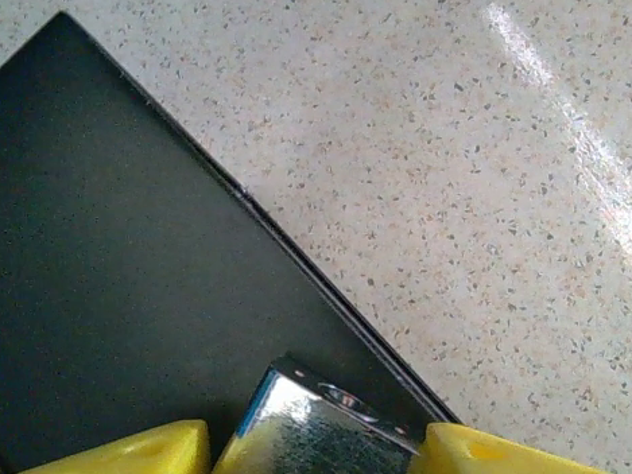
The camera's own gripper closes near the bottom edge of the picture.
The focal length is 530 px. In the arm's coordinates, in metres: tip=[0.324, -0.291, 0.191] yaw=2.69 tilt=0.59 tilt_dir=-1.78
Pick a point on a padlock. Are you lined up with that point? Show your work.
Padlock: at (309, 470)
Spot straight below the gripper: (315, 453)
Offset right in the image ~ 0.001 m
Offset up in the image ~ 0.000 m
Image right, in the arm's axes = (cos(yaw), sin(yaw)) = (cos(2.69), sin(2.69)) = (-0.900, 0.436)
Image up, in the arm's axes = (-sin(yaw), cos(yaw)) = (-0.436, -0.900)
Move = offset right * image right + offset up * image up = 0.001 * (-0.900, 0.436) + 0.000 * (-0.436, -0.900) = (-0.001, 0.000) m
Target = tip + move = (0.324, -0.291) + (-0.001, 0.000) = (0.323, -0.291) m
Length of the move = sqrt((-0.001)**2 + 0.000**2) = 0.001 m
Lined up (within 0.02 m)? 0.001 < 0.02, so yes
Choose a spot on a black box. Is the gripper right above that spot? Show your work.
Black box: at (54, 236)
Spot straight below the gripper: (315, 453)
Offset right in the image ~ -0.055 m
Offset up in the image ~ 0.040 m
Image right, in the arm's axes = (cos(yaw), sin(yaw)) = (cos(2.69), sin(2.69)) = (-0.900, 0.436)
Image up, in the arm's axes = (-sin(yaw), cos(yaw)) = (-0.436, -0.900)
Move = offset right * image right + offset up * image up = -0.055 * (-0.900, 0.436) + 0.040 * (-0.436, -0.900) = (0.032, -0.060) m
Target = tip + move = (0.324, -0.291) + (0.032, -0.060) = (0.356, -0.351) m
Length of the move = sqrt(0.032**2 + (-0.060)**2) = 0.068 m
Lined up (within 0.02 m)? 0.068 >= 0.02, so no
